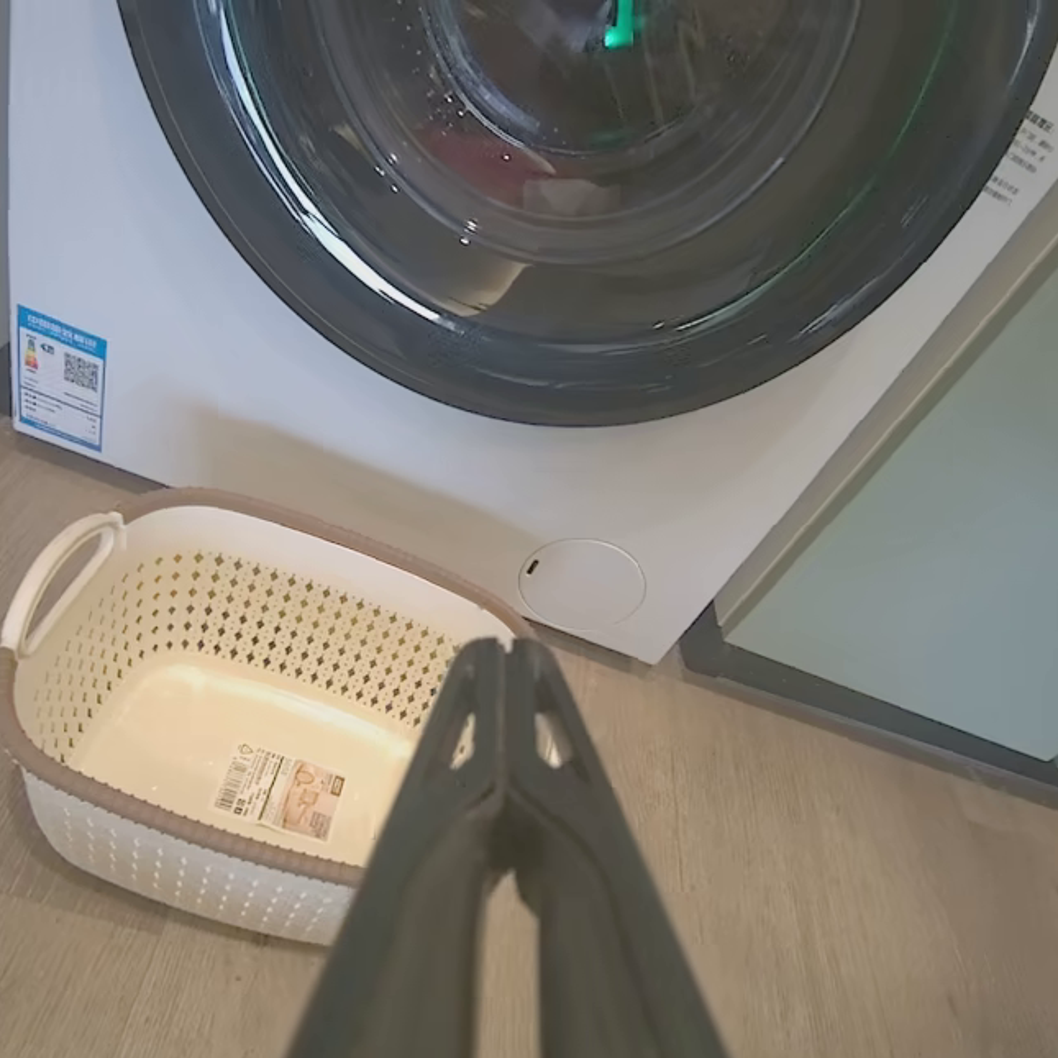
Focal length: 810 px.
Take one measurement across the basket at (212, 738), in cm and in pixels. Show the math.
Actual span ≈ 25.6 cm
Edges: (141, 895), (312, 520)
Span in pixels = √((312 − 141)² + (895 − 520)²) = 412 px
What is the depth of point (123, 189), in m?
0.537
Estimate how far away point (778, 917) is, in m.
0.682
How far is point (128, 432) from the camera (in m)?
0.675
